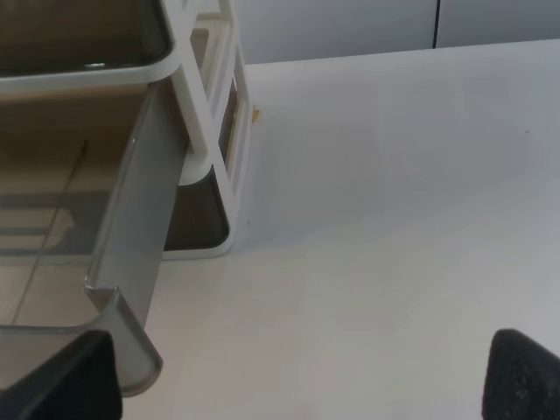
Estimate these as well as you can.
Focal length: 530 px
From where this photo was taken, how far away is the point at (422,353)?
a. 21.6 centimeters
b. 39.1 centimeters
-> b.
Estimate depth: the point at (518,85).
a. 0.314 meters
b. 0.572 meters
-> b.
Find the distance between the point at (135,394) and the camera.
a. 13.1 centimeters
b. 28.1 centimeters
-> b.
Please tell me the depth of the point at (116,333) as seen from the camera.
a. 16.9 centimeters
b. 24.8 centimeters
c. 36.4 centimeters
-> b.
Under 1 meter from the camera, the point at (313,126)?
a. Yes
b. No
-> a.
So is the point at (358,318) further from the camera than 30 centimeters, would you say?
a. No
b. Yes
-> b.
